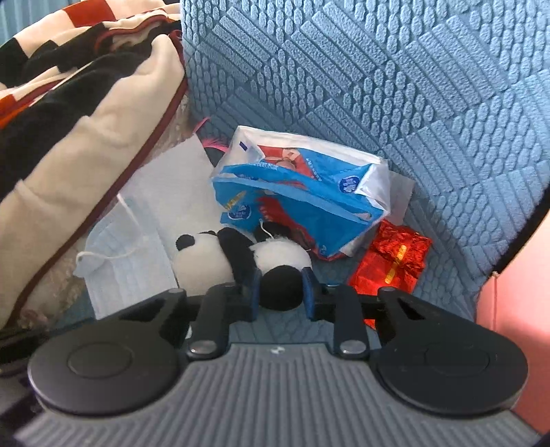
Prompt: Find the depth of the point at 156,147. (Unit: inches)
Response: approx. 9.1 in

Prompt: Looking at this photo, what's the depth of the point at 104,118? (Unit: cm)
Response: approx. 17.9 cm

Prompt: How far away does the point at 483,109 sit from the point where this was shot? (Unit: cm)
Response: approx. 12.2 cm

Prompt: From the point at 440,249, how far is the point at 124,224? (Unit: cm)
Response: approx. 30.1 cm

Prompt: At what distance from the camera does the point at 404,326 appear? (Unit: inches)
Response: approx. 2.4 in

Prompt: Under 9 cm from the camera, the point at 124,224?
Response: no

